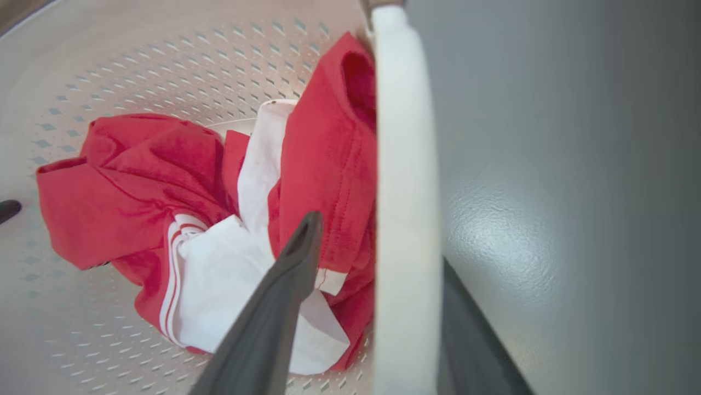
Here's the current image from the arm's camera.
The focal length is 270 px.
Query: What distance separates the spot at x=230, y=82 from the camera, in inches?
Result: 6.5
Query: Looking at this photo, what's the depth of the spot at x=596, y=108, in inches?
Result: 5.9
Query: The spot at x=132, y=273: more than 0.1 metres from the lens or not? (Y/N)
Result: Y
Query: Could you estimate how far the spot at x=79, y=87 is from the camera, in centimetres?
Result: 15.8
